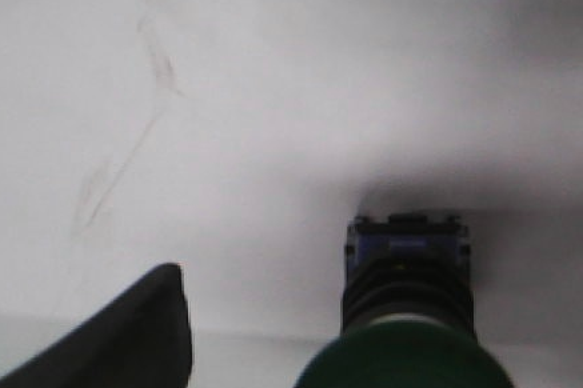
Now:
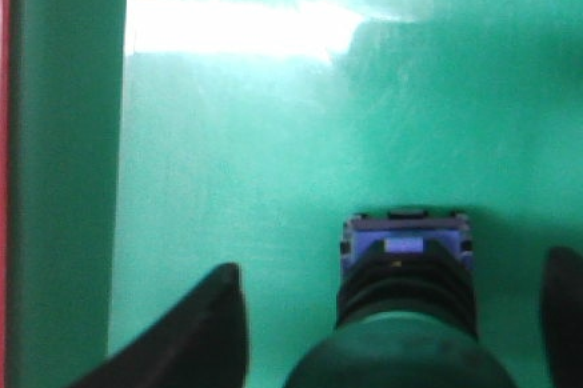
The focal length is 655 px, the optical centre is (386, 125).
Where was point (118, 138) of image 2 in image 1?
out of view
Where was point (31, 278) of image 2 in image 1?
out of view
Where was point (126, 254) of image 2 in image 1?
out of view
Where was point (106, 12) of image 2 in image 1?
out of view
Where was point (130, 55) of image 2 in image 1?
out of view
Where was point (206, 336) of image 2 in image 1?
on the gripper
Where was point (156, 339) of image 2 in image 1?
on the gripper
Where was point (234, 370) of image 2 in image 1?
on the gripper
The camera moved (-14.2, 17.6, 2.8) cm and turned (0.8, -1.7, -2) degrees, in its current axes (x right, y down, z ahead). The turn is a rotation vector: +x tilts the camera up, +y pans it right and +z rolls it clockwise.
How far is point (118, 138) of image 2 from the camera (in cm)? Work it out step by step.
In image 1: out of view, so can't triangulate
Depth ≈ 16.8 cm
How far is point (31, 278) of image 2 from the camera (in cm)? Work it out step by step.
In image 1: out of view, so can't triangulate
Depth ≈ 15.2 cm
